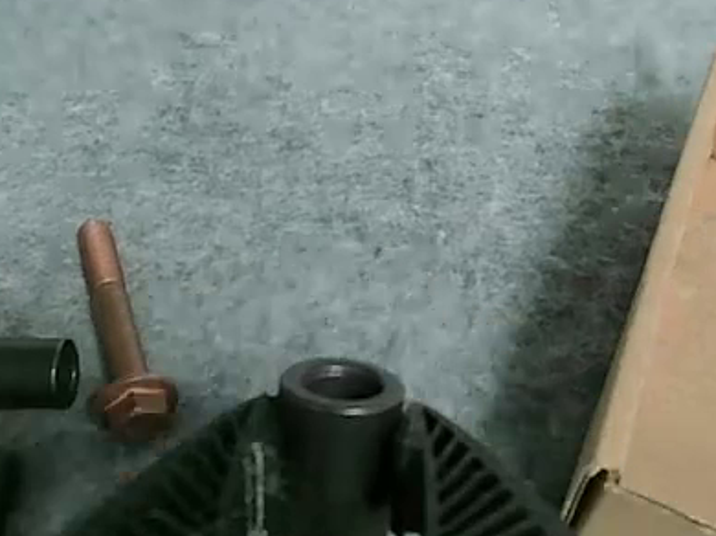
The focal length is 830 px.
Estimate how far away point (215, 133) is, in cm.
27.7
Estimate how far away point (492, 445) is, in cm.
20.3
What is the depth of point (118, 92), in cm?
28.8
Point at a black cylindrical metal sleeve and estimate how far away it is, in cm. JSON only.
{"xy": [336, 404], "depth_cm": 11.8}
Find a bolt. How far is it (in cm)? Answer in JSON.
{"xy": [136, 402], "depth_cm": 19.4}
